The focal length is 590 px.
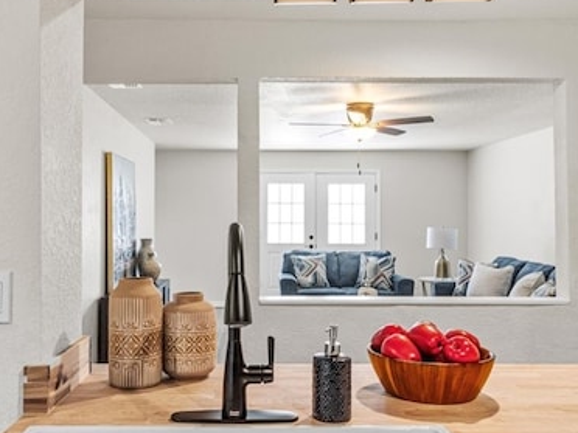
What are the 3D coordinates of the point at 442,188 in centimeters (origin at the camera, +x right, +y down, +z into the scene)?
(227, -41, 924)

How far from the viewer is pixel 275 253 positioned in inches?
349

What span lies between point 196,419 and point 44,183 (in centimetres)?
61

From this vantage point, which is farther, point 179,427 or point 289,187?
point 289,187

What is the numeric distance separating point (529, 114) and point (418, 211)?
3273 mm

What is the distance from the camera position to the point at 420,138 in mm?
7894

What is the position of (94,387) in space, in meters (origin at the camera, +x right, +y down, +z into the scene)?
(-0.47, 0.42, 1.38)

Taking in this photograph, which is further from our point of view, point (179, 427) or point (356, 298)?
point (356, 298)

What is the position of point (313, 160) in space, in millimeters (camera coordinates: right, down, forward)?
(340, -837, 9019)

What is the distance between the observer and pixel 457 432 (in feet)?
3.80

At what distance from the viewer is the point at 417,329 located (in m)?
1.41

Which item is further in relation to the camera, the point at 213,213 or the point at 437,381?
the point at 213,213

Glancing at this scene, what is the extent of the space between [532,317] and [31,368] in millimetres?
2968

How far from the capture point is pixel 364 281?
25.1 feet

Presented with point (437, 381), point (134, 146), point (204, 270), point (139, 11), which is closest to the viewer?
point (437, 381)

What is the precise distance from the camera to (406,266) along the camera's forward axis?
29.9 feet

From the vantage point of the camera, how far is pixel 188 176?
27.9ft

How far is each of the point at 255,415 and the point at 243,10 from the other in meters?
2.52

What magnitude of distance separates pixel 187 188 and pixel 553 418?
7.53 m

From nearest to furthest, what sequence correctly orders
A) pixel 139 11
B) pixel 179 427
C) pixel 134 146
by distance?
1. pixel 179 427
2. pixel 139 11
3. pixel 134 146

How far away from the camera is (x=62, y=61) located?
1.40 metres

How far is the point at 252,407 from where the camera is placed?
49.9 inches

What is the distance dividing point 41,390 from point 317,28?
107 inches
